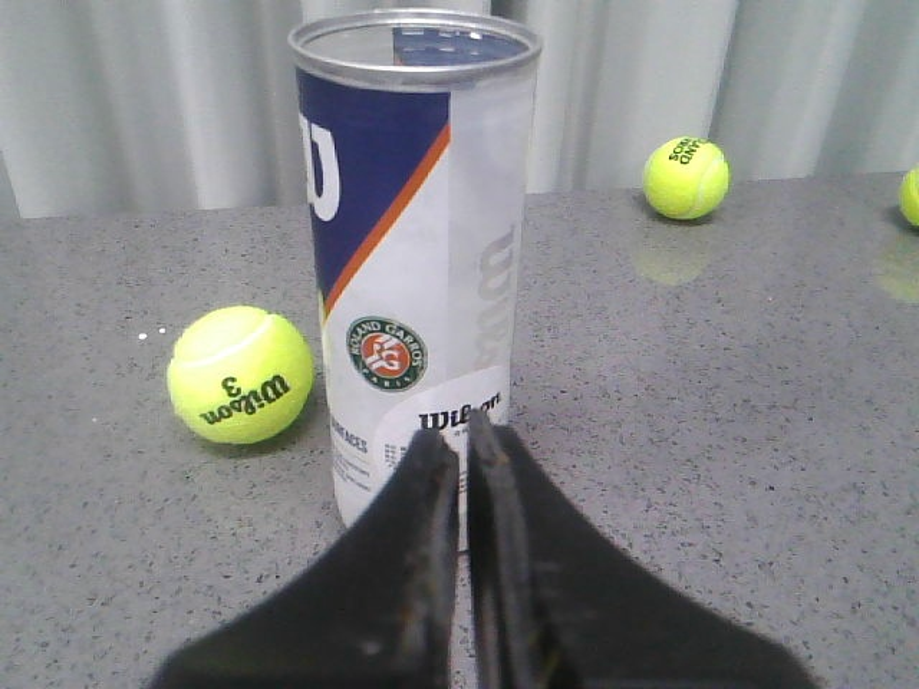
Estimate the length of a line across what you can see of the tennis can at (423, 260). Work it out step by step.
Physical size ≈ 6.8 cm
Endpoints: (316, 272), (520, 251)
Apparent size = √((520 - 316)² + (272 - 251)²) = 205 px
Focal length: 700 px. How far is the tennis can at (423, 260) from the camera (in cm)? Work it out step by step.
Distance = focal length · physical size / apparent size = 700 · 6.8 / 205 = 23.2 cm
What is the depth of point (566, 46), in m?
0.57
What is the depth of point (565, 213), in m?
0.60
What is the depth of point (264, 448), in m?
0.36
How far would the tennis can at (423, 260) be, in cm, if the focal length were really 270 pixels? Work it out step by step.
Distance = focal length · physical size / apparent size = 270 · 6.8 / 205 = 9.0 cm
